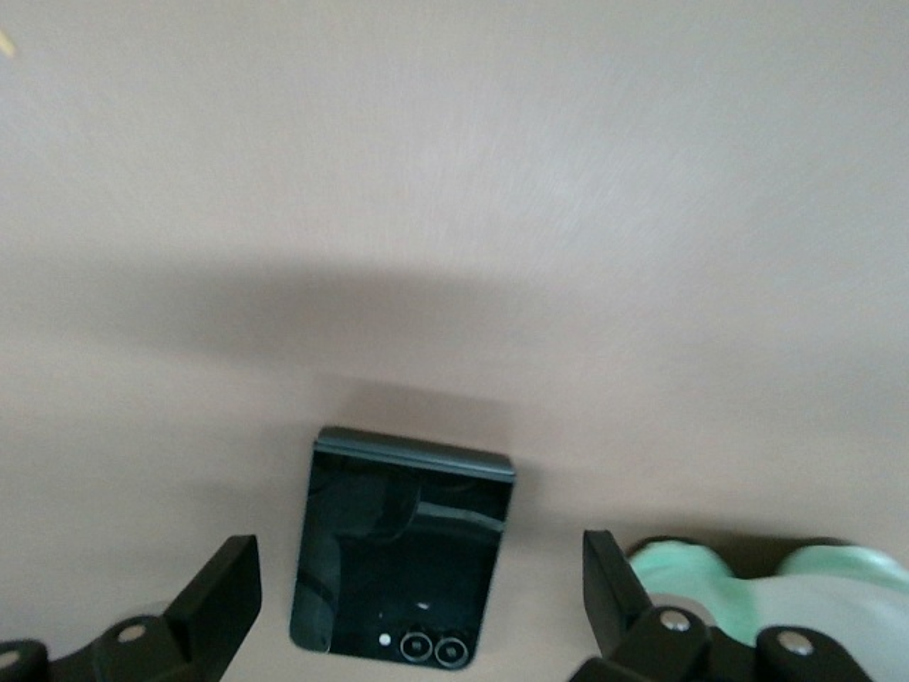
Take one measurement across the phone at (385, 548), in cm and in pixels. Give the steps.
True span ≈ 6.8 cm
Opposite edges: (302, 535), (494, 566)
Span in pixels = √((494 − 302)² + (566 − 535)²) = 194 px
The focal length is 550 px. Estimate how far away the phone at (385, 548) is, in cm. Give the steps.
Distance = focal length × true span ÷ span in pixels = 550 × 6.8 ÷ 194 = 19.3 cm
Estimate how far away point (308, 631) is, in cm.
19.6
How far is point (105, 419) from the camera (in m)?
0.195
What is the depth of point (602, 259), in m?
0.191
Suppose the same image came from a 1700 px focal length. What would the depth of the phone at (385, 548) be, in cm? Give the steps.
Distance = focal length × true span ÷ span in pixels = 1700 × 6.8 ÷ 194 = 59.6 cm
